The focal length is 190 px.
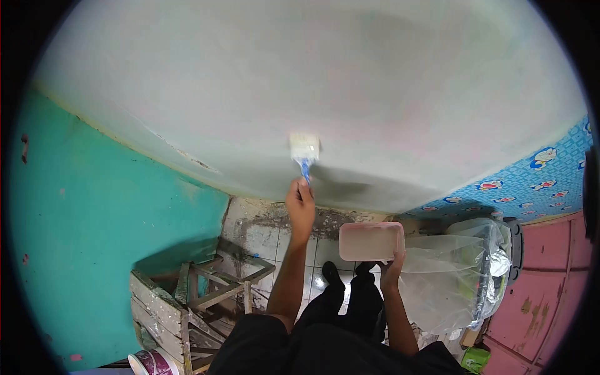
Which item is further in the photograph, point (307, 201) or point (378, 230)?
point (378, 230)

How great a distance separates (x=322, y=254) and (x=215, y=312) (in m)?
1.259

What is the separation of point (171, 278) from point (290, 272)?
1021 millimetres

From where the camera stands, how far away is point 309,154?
16.49 inches

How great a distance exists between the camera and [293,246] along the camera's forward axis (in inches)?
16.85

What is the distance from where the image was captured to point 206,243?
4.541 feet

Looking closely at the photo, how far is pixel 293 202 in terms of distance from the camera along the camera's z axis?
42.3 centimetres

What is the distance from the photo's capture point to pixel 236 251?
4.954ft

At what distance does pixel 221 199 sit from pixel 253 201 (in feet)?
0.892

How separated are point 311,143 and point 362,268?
3.755ft

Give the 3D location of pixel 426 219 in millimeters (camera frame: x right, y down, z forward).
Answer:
(889, 183, 1186)

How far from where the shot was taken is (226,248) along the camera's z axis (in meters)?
1.539

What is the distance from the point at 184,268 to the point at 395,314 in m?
1.131

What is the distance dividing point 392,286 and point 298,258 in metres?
0.269

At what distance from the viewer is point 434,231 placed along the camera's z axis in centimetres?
115.0

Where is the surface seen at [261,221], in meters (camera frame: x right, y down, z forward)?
(-0.352, 0.216, 1.534)

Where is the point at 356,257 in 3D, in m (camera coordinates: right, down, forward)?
(0.145, 0.175, 0.504)

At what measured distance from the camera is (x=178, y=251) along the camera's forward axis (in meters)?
1.030

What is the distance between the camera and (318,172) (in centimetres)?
66.9

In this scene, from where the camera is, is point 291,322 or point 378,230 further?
point 378,230
